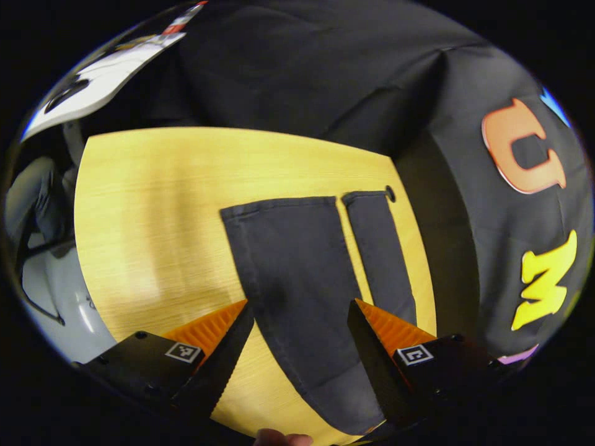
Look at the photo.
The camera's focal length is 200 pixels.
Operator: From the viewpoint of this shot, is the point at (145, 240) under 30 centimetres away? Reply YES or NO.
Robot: YES
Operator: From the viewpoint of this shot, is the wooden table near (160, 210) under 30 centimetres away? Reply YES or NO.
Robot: YES
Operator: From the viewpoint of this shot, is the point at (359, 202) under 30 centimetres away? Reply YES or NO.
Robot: NO
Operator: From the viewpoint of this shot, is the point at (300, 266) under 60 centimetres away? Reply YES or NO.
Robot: YES
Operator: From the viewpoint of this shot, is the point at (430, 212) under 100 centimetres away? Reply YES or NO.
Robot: YES
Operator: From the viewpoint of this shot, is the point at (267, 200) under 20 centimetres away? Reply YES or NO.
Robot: NO
